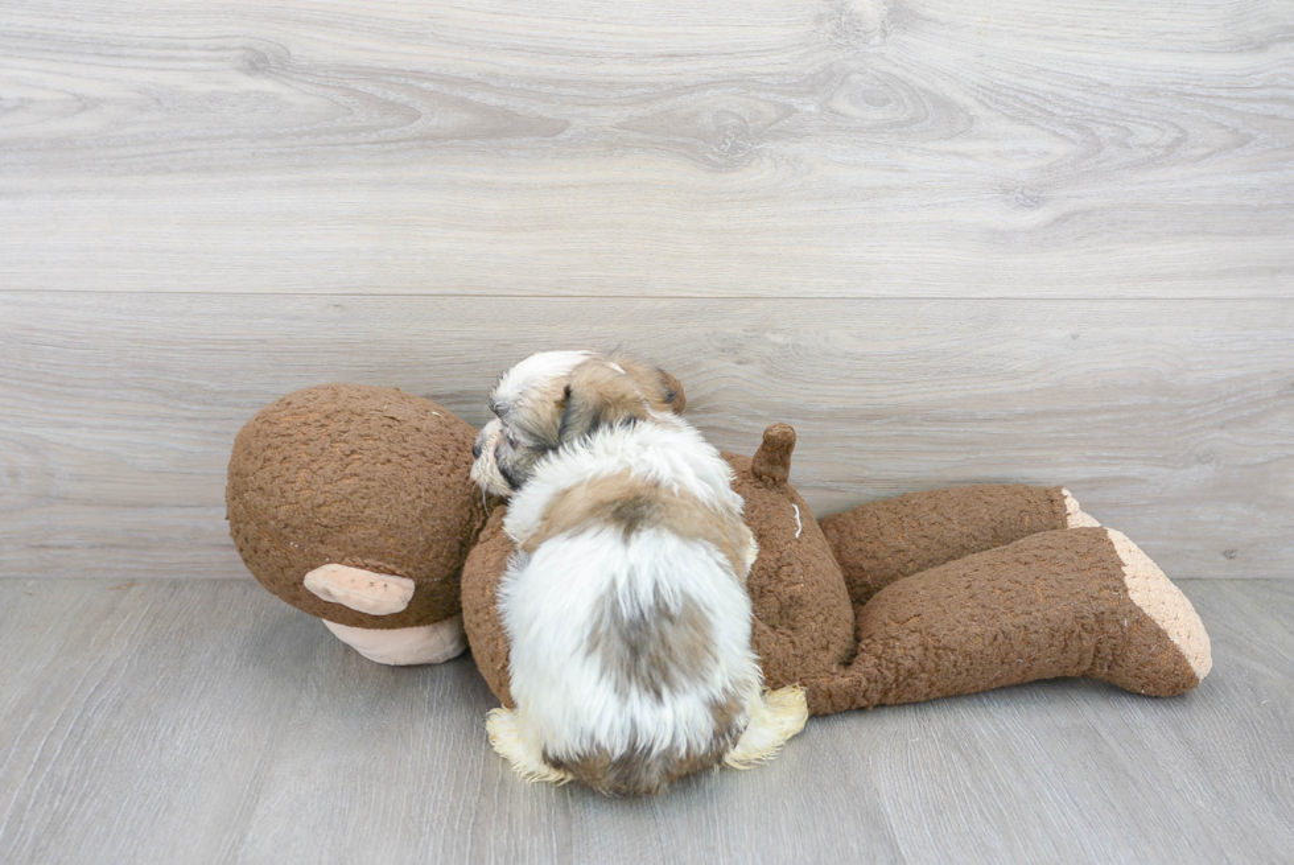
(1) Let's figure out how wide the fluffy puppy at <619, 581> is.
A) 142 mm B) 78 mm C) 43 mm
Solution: A
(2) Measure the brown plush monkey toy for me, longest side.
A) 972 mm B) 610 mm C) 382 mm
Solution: B
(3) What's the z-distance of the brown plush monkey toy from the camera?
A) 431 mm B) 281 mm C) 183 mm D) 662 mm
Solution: D
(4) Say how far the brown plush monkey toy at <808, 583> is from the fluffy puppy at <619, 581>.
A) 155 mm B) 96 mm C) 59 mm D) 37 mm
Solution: A
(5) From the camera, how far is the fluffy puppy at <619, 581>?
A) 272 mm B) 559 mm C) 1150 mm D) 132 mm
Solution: B
